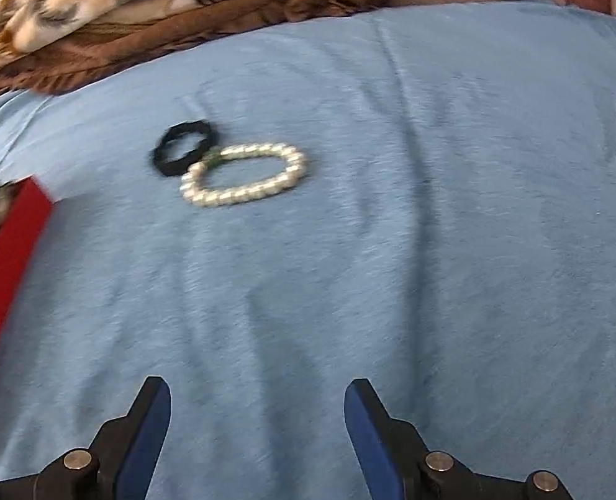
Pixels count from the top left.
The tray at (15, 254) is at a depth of 225 mm.
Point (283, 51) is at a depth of 340 mm.
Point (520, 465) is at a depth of 113 mm.
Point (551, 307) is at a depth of 149 mm.
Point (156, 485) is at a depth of 130 mm.
